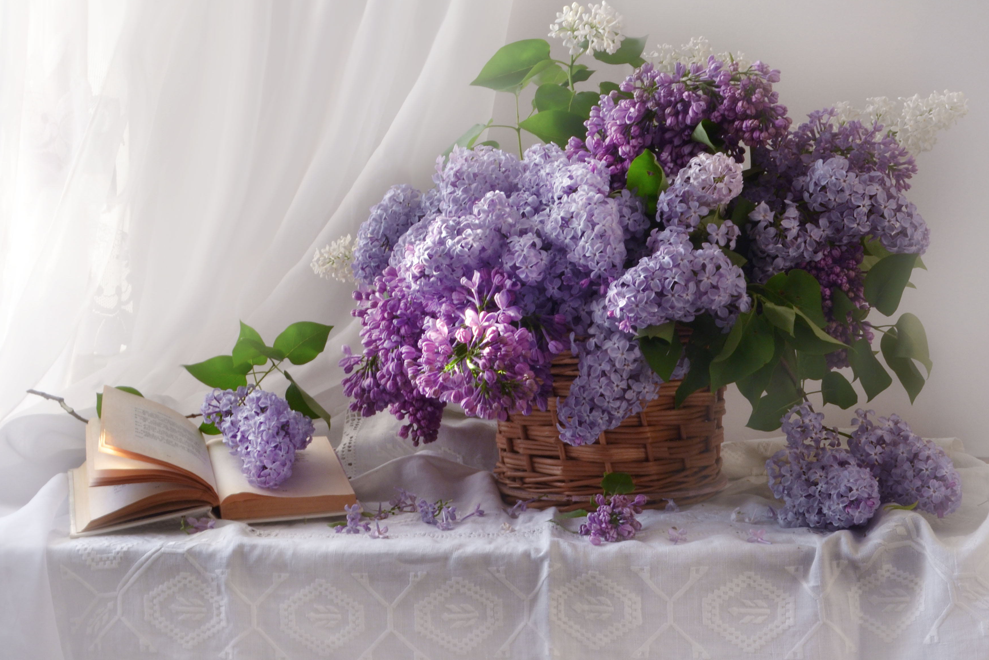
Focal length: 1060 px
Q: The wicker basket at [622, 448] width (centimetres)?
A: 21
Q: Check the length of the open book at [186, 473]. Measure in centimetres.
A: 26
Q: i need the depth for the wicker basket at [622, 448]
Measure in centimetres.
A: 99
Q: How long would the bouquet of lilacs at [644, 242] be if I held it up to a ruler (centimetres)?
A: 51
